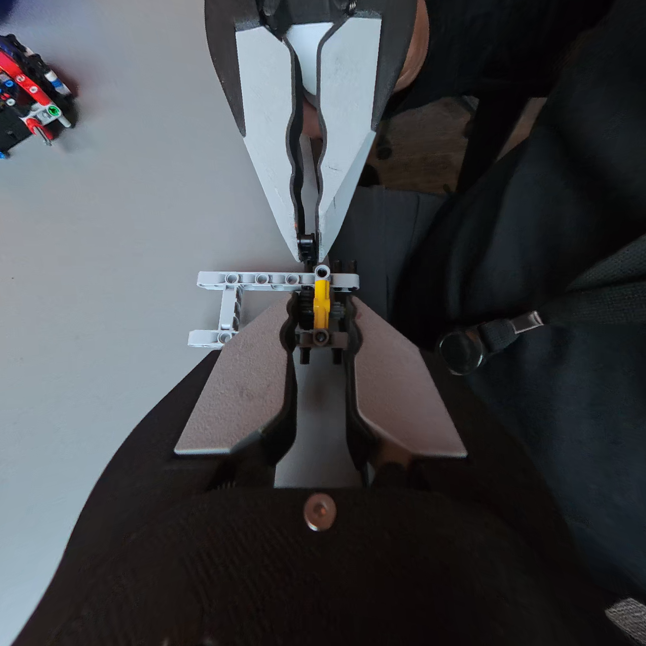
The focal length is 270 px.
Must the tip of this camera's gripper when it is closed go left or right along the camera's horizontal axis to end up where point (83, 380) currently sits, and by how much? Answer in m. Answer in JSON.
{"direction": "left", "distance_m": 0.133}

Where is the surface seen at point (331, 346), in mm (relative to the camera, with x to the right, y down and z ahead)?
(4, 12, 133)

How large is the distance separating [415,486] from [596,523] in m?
0.151

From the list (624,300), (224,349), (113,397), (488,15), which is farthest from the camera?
(488,15)

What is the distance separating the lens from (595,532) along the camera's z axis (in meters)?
0.140

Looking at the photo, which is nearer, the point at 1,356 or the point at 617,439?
the point at 617,439

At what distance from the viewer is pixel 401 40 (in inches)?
4.47

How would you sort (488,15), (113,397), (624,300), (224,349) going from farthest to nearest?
(488,15), (113,397), (624,300), (224,349)

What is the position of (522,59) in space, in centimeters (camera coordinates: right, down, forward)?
(17.5, -23.2, 23.8)

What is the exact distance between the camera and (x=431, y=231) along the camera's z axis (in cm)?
29.1

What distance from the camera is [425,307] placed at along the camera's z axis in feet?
0.728

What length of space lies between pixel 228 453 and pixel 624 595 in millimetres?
249

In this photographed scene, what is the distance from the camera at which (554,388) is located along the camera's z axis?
0.460 feet

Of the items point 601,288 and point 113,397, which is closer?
point 601,288

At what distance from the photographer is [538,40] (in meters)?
0.223

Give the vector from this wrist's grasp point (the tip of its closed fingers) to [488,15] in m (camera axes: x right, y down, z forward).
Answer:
(0.123, -0.213, 0.049)

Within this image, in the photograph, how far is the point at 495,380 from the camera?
0.163 metres

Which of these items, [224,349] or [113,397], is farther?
[113,397]

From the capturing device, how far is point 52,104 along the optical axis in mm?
185

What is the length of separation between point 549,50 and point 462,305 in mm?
247

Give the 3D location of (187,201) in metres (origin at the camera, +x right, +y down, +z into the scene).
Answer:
(-0.093, -0.084, 0.186)

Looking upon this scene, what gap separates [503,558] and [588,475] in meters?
0.139

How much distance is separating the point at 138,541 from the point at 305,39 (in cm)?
19.5

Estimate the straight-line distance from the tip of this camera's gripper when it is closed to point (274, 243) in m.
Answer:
0.055

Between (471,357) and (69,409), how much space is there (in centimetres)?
22.9

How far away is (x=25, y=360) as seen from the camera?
0.153 metres

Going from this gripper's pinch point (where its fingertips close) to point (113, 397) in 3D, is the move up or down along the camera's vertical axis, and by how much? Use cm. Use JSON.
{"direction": "down", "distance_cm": 5.6}
